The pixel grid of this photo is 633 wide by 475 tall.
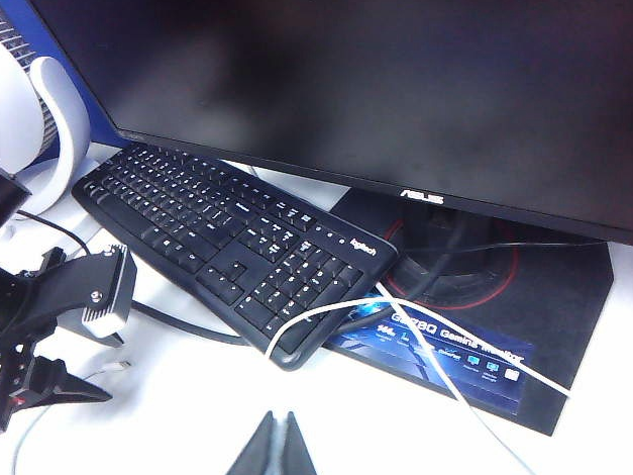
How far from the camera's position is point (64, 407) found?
1.396 feet

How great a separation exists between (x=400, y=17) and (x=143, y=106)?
246 mm

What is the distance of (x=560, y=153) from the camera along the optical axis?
0.773ft

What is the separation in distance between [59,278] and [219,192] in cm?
21.7

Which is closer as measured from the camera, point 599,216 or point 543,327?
point 599,216

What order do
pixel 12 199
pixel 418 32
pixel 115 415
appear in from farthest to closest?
pixel 115 415 > pixel 12 199 > pixel 418 32

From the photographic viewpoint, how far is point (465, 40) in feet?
0.686

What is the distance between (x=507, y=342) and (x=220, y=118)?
28.7 centimetres

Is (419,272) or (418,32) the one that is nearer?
(418,32)

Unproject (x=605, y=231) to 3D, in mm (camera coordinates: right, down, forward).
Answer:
(168, -3, 266)

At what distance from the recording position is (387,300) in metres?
0.397

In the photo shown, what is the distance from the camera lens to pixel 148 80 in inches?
13.58

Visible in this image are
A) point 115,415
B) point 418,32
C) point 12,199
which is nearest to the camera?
point 418,32

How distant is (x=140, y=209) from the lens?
1.796 ft

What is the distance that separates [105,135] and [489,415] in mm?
614

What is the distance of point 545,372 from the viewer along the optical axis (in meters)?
0.354

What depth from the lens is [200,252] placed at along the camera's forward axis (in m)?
0.478

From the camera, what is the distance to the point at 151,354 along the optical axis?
445 millimetres

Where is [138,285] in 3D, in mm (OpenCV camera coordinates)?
(-194, 52, 505)

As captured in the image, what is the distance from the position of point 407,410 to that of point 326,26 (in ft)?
0.932

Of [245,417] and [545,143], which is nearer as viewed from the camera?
[545,143]

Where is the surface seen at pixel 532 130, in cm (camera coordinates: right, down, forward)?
(11.0, -5.4, 23.2)

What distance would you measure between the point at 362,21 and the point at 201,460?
336 mm
